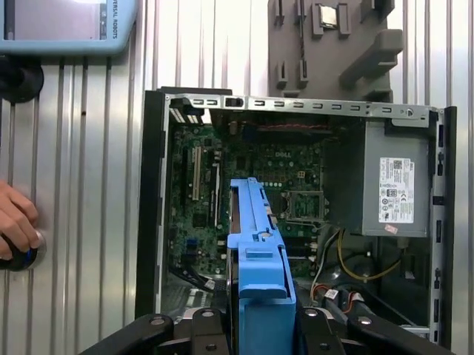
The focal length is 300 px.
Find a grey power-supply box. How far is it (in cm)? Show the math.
Position in the image: (392, 185)
Edge pixels: (375, 235), (379, 121)
Size in pixels = sqrt((379 - 375)^2 + (235 - 121)^2) = 114 px
Physical size ≈ 13.6 cm
Depth = focal length * physical size / size in pixels = 300 * 13.6 / 114 = 35.8 cm
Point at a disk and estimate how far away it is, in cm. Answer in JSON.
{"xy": [259, 251], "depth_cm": 12.2}
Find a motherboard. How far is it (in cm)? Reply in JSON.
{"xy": [253, 159], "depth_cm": 48.7}
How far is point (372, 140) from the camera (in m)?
0.349
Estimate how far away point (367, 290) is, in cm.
46.4
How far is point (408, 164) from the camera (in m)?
0.350
